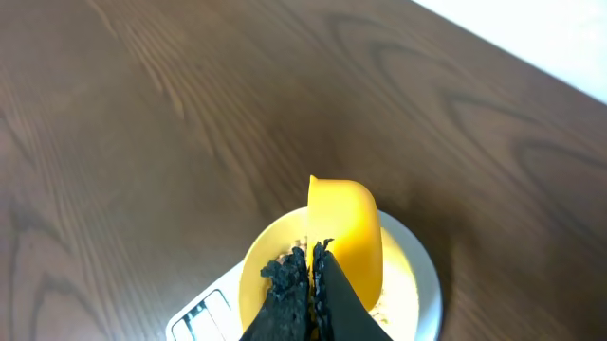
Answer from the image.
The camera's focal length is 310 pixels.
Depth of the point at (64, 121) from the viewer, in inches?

It's 16.5in away.

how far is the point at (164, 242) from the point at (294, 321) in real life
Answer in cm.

Straight line: 29.9cm.

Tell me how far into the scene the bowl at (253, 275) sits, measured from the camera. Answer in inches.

Depth: 9.0in.

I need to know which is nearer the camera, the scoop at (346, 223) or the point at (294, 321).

The point at (294, 321) is nearer the lens.

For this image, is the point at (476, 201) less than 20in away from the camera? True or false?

True.

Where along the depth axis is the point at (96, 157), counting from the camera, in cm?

Looks like 38.4cm.

